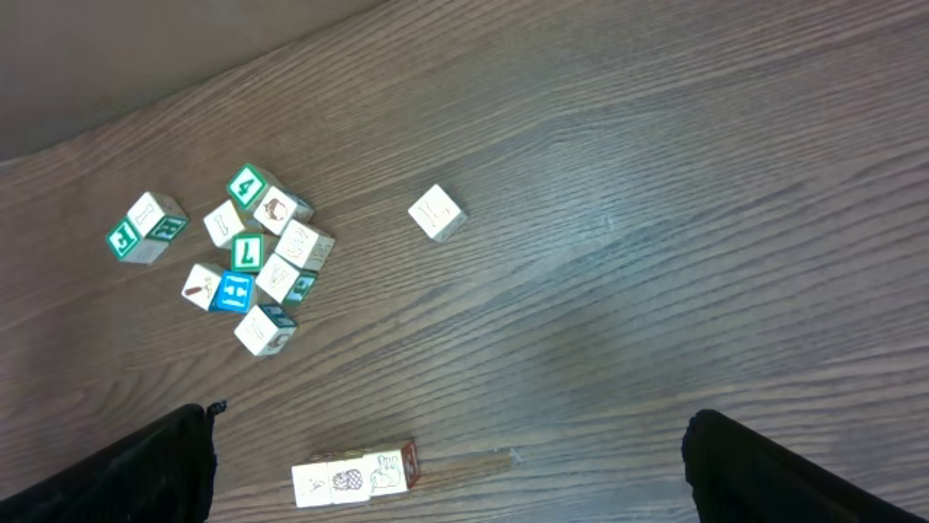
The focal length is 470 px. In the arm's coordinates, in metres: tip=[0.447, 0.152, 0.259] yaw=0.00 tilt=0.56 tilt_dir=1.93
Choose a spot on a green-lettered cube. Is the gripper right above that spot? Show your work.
Green-lettered cube: pixel (156, 215)
Going straight down, the gripper lands at: (536, 339)
Offset right in the picture ≈ -0.327 m
Offset up in the picture ≈ 0.099 m
Picture right, in the arm's axes = (cos(yaw), sin(yaw)) = (cos(0.00), sin(0.00)) = (1.000, 0.000)
Picture up, in the arm's axes = (-sin(yaw), cos(yaw)) = (0.000, 1.000)
Move = offset right * picture right + offset up * picture up = -0.327 * (1.000, 0.000) + 0.099 * (0.000, 1.000) = (-0.327, 0.099) m
Goal = tip + move = (0.447, 0.152) + (-0.327, 0.099) = (0.120, 0.251) m
Distance to move = sqrt((-0.327)^2 + 0.099^2) = 0.342 m
Lined up (within 0.02 m)? 0.342 >= 0.02, so no
